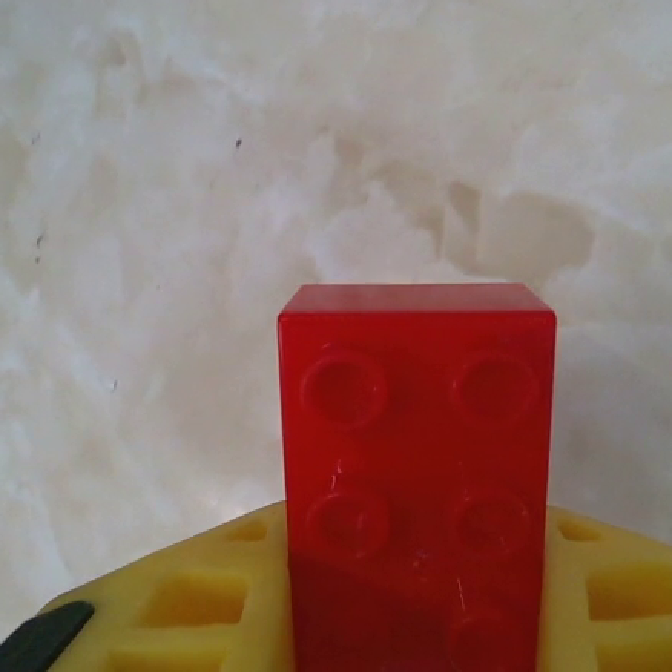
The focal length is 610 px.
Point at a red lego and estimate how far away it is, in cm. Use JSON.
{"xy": [418, 387], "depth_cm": 6.8}
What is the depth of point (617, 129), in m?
0.147
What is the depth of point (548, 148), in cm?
15.2
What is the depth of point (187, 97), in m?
0.189
